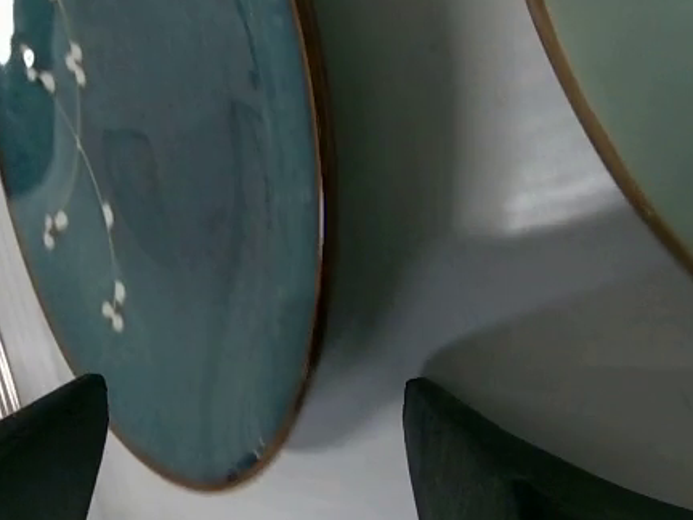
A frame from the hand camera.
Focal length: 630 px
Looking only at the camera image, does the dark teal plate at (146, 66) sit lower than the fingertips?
No.
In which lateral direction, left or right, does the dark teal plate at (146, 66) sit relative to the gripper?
Left.
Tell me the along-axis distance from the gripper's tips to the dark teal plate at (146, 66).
101 mm.
